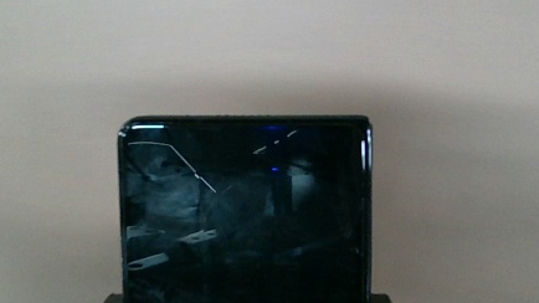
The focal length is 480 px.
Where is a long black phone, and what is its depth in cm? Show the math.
Location: (245, 211)
Opposite edges: (123, 270), (369, 270)
Size in pixels = 369 - 123 = 246 px
True size ≈ 6.7 cm
Distance from the camera = focal length * true size / size in pixels = 480 * 6.7 / 246 = 13.1 cm
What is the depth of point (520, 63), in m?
0.222
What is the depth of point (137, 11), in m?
0.224
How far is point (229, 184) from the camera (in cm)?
12.8
